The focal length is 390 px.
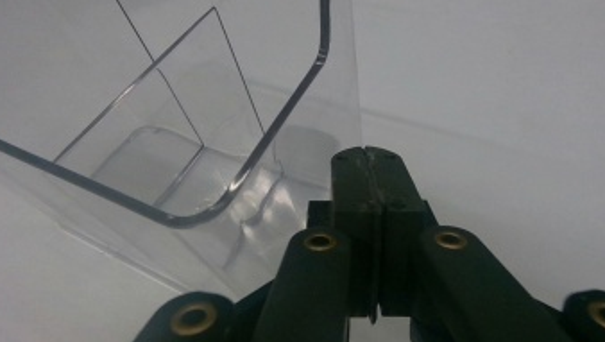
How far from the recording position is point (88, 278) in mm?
161

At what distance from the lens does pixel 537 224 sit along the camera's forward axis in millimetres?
137

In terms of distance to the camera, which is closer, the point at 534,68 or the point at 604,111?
the point at 604,111

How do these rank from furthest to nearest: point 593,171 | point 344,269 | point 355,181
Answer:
point 593,171 → point 355,181 → point 344,269

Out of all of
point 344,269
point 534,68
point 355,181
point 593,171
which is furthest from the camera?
point 534,68

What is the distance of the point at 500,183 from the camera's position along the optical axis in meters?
0.150

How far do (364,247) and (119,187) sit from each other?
14.5 cm

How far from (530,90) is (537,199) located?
6.0cm

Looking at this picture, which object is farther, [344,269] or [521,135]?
[521,135]

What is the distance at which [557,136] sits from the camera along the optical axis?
6.18 inches

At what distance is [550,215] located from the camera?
13.8 cm

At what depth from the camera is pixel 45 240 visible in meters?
0.176

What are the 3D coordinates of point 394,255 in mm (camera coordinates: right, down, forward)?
(19, 17, 78)

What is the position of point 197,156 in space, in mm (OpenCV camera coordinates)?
(-49, -7, 189)

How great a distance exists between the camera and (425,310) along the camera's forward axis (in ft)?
0.234

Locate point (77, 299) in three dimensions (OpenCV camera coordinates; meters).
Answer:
(-0.085, 0.049, 0.156)

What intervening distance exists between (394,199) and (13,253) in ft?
0.571

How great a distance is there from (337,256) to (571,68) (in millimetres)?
178

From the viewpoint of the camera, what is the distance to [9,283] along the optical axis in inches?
6.55

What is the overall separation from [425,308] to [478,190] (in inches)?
3.68

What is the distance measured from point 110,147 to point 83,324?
0.086 meters

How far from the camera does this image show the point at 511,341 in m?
0.048
